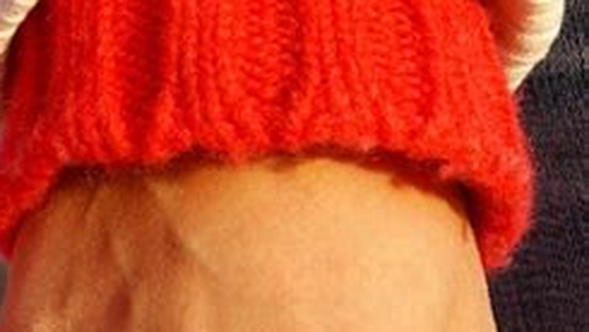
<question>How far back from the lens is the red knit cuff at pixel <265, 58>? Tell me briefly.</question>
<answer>0.528 meters from the camera.</answer>
